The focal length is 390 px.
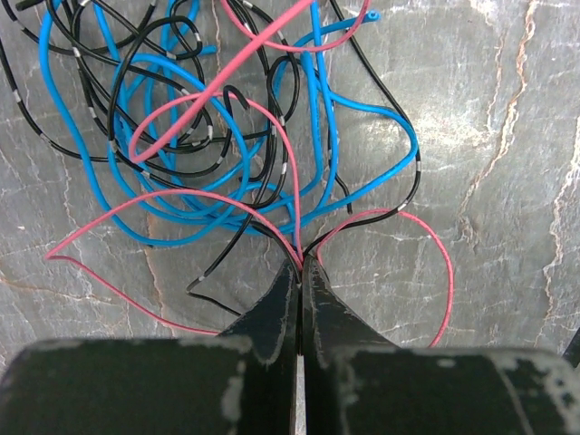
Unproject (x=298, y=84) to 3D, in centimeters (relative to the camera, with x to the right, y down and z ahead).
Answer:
(0.3, -4.1, 12.0)

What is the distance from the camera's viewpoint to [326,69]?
4.66 inches

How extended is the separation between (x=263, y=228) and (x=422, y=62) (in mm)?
75

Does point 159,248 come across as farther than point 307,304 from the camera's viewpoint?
Yes

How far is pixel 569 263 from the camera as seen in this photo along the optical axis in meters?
0.15

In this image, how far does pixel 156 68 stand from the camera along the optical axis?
0.12m

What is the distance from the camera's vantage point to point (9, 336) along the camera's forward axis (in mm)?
173

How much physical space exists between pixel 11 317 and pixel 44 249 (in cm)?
4.1

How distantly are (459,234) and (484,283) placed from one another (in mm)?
27

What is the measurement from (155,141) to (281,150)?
40mm

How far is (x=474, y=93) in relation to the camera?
0.392 ft

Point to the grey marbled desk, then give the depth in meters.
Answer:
(534,136), 0.125 meters

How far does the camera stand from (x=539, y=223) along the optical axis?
13.9 cm

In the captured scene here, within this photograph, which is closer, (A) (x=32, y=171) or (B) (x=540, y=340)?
(A) (x=32, y=171)

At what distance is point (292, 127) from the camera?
0.416 ft

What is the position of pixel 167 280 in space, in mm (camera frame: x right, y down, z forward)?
(-48, 25, 157)

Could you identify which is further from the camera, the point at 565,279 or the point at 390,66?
the point at 565,279

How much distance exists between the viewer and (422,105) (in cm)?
12.2

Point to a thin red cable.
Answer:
(388,211)
